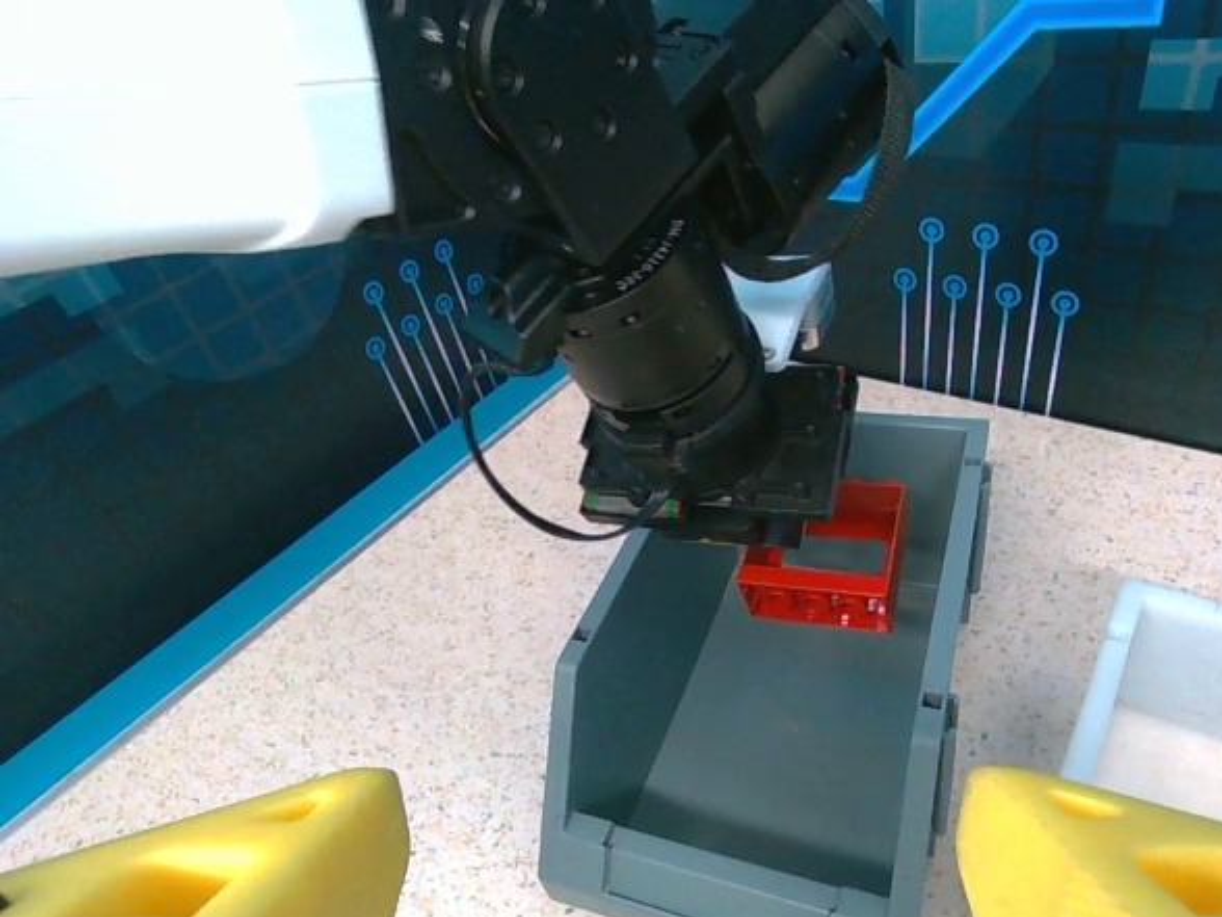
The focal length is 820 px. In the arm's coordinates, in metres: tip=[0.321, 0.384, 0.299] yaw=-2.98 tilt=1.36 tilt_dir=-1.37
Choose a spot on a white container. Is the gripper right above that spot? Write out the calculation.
White container: at (1208, 701)
Spot straight below the gripper: below the image
Error right in the image ≈ 0.201 m
Error up in the image ≈ 0.179 m
Image right, in the arm's axes = (cos(yaw), sin(yaw)) = (cos(-2.98), sin(-2.98)) = (-0.987, -0.161)
Image up, in the arm's axes = (-sin(yaw), cos(yaw)) = (0.161, -0.987)
Move = error right * image right + error up * image up = 0.201 * (-0.987, -0.161) + 0.179 * (0.161, -0.987) = (-0.170, -0.209) m
New position = tip + move = (0.321, 0.384) + (-0.170, -0.209) = (0.151, 0.175) m
Length of the move = sqrt((-0.170)^2 + (-0.209)^2) = 0.269 m
Lined up (within 0.02 m)? 0.269 >= 0.02, so no
